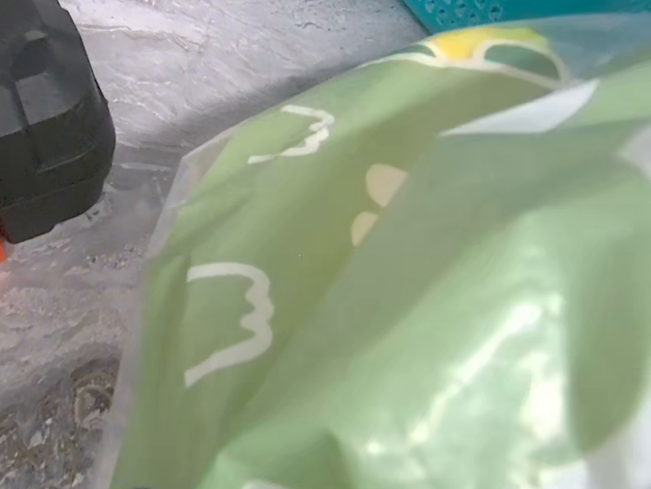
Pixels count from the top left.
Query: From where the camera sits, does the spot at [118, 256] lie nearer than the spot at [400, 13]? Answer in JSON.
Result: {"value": true}
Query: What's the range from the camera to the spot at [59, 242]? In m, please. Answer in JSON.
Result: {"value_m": 0.210}
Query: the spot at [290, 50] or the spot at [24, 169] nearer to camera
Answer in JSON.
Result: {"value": "spot at [24, 169]"}
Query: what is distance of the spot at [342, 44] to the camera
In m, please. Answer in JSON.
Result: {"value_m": 0.322}
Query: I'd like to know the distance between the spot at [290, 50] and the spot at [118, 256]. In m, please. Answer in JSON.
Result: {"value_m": 0.159}
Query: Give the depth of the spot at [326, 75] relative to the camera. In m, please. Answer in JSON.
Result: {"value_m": 0.307}
